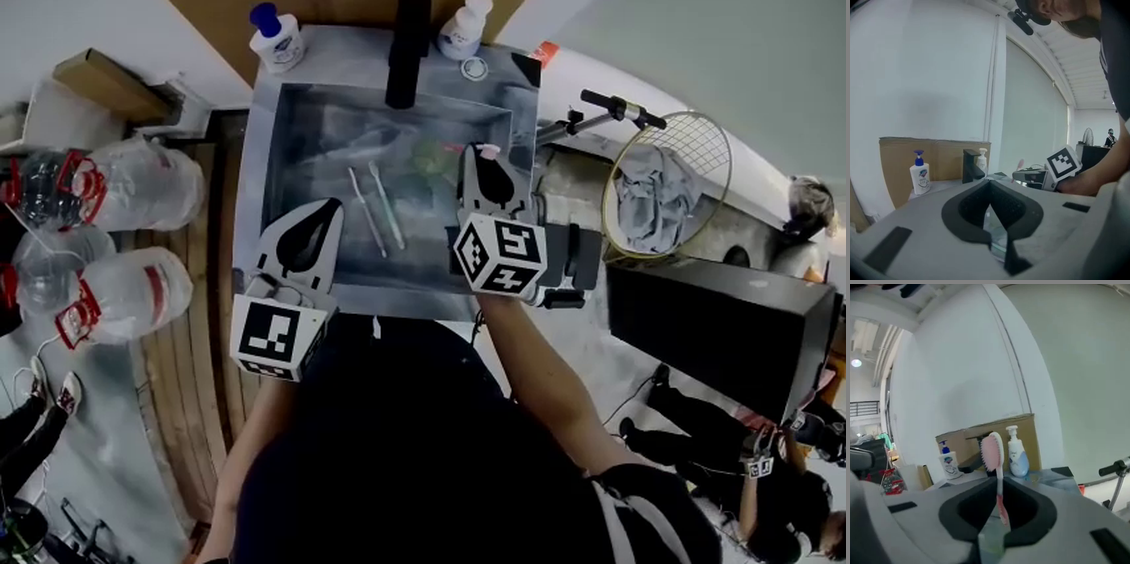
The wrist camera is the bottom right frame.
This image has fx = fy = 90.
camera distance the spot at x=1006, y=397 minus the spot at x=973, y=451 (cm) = -6
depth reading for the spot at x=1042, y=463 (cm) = 29
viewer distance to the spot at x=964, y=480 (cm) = 33
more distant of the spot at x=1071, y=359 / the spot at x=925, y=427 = spot at x=925, y=427
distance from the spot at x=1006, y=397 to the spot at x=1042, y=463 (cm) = 30
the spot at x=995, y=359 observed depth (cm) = 38
